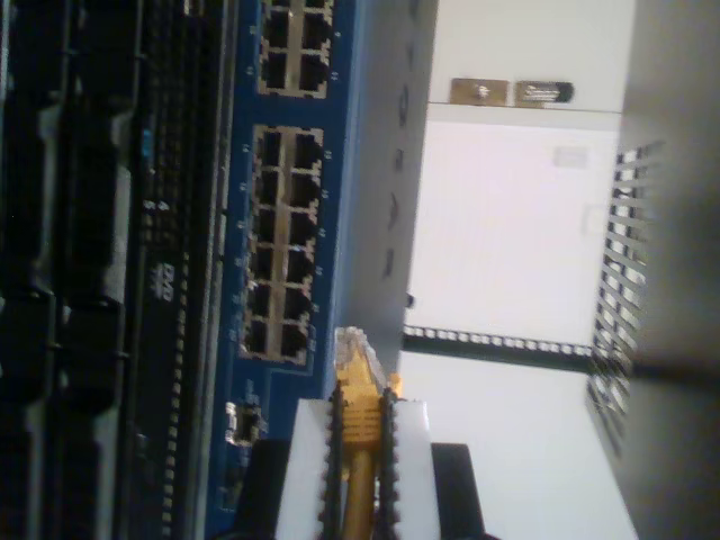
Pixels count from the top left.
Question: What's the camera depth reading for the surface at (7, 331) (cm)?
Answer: 26.6 cm

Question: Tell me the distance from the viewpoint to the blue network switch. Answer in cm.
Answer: 24.9 cm

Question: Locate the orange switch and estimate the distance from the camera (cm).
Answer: I don't see any orange switch in this image.

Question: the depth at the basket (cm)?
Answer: I'd need a view that shows the basket, and this one doesn't.

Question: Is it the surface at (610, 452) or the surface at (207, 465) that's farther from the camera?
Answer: The surface at (610, 452)

